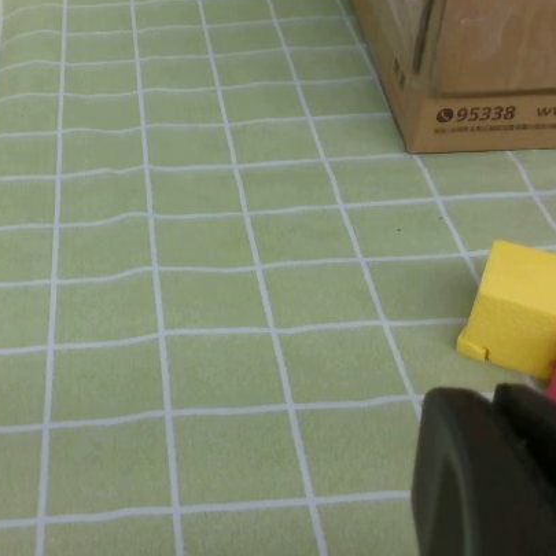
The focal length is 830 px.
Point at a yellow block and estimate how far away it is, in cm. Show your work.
Location: (522, 310)
Edge pixels: (504, 366), (542, 252)
Span in pixels = √((542 − 504)² + (366 − 252)²) = 120 px
Actual span ≈ 5.1 cm
Depth = focal length × actual span ÷ span in pixels = 830 × 5.1 ÷ 120 = 35.3 cm
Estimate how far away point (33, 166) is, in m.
0.473
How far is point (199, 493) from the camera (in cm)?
31.4
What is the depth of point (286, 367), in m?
0.358
